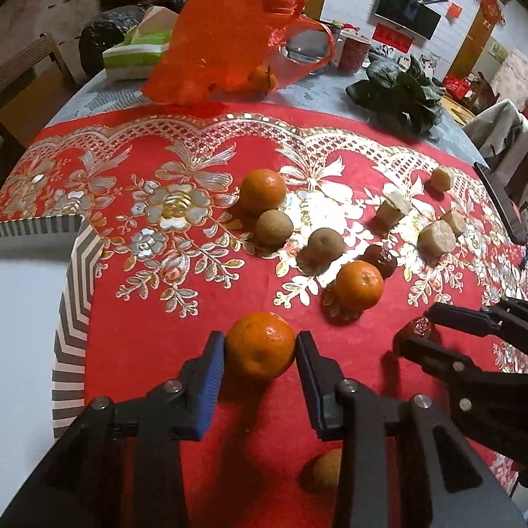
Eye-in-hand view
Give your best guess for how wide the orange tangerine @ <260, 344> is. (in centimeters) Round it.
3 cm.
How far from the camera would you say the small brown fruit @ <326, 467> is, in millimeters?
104 mm.
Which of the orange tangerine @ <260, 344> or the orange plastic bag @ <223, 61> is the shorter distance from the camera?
The orange tangerine.
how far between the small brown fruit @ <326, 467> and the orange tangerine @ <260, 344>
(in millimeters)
85 mm.
